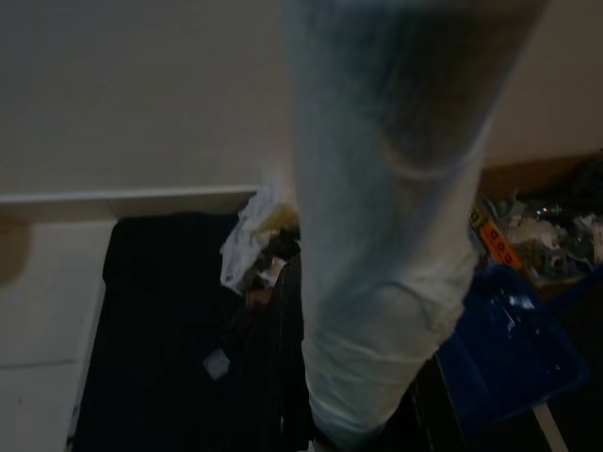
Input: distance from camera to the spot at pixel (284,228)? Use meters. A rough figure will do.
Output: 0.80 meters
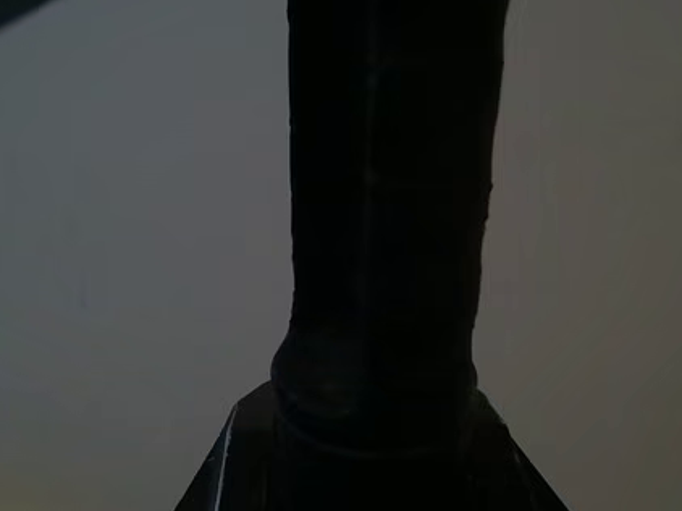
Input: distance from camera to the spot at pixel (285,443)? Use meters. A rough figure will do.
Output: 0.07 meters
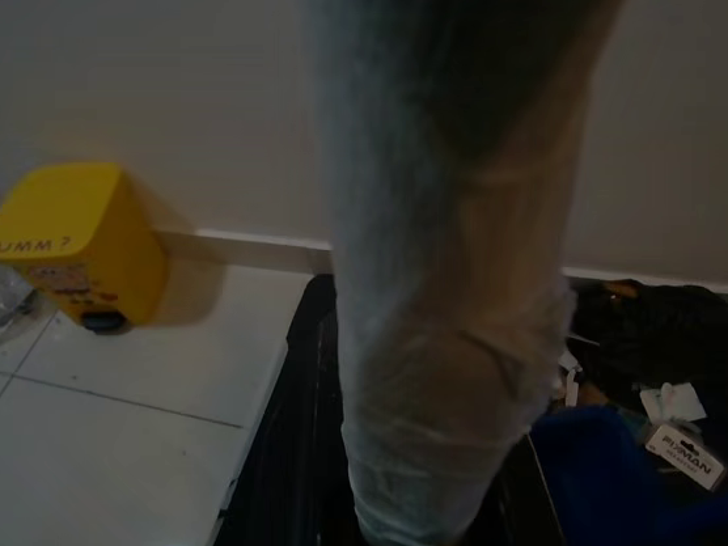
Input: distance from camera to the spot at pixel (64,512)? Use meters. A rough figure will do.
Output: 0.86 meters
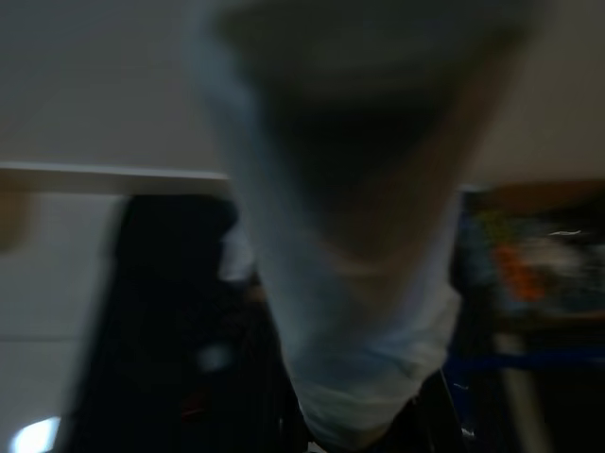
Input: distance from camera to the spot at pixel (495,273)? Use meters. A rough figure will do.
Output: 0.83 meters
